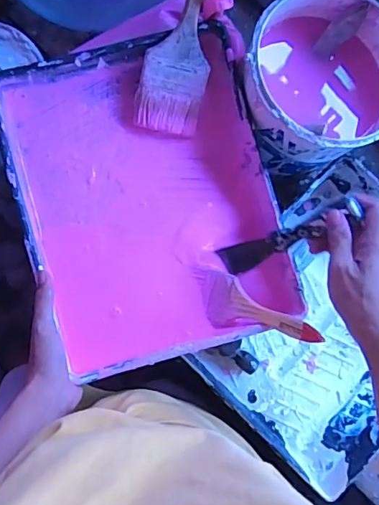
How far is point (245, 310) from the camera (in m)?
0.505
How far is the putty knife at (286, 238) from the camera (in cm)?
49.5
